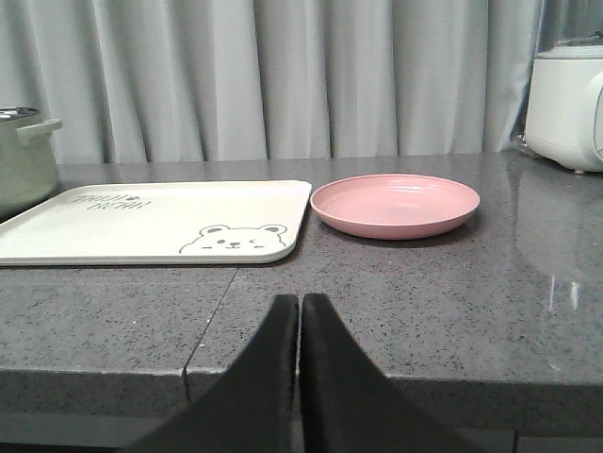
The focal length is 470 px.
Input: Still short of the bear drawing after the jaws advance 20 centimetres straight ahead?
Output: Yes.
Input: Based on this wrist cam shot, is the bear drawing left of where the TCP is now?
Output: Yes.
